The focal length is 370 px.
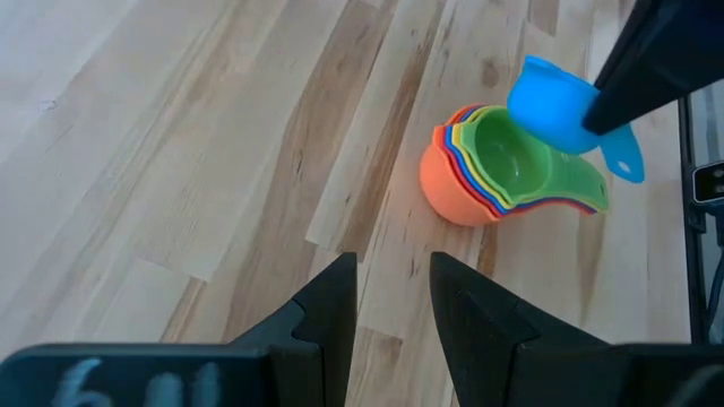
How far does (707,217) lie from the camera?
0.373 m

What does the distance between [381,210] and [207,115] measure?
5.58 inches

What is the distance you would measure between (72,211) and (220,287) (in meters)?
0.096

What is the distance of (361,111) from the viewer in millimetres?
298

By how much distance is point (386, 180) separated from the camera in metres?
0.285

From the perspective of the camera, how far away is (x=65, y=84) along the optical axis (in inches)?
9.22

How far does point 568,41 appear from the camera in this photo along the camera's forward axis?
41.4 cm

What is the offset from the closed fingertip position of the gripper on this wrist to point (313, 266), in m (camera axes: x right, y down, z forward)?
(-0.044, 0.021, 0.138)

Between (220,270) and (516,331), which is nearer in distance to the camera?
(516,331)

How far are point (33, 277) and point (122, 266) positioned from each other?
42mm

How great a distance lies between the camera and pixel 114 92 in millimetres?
242

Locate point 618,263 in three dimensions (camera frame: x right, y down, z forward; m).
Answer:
(0.233, 0.053, 0.333)

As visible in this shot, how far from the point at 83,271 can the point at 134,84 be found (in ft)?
0.419

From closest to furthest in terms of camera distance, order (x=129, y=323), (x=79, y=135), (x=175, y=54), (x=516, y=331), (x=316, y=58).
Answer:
(x=516, y=331) < (x=129, y=323) < (x=79, y=135) < (x=175, y=54) < (x=316, y=58)

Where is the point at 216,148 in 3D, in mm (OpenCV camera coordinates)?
(-102, -40, 252)

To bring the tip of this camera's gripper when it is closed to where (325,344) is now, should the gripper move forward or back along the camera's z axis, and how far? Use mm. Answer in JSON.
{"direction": "back", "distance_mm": 50}

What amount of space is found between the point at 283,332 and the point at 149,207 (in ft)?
0.680

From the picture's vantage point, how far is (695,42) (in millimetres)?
143

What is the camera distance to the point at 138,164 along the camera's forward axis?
233 mm

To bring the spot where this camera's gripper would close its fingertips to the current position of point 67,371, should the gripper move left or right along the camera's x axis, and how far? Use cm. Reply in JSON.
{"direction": "left", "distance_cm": 3.9}

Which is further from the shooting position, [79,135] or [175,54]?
[175,54]

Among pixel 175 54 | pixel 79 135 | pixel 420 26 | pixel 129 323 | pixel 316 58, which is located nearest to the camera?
pixel 129 323

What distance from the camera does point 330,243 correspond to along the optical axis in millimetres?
256

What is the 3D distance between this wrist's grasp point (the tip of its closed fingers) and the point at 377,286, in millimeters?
152

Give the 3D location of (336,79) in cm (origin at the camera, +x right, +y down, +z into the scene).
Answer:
(-2.3, -10.4, 29.9)

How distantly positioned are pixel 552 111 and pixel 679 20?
57mm

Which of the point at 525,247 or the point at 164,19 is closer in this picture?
the point at 164,19
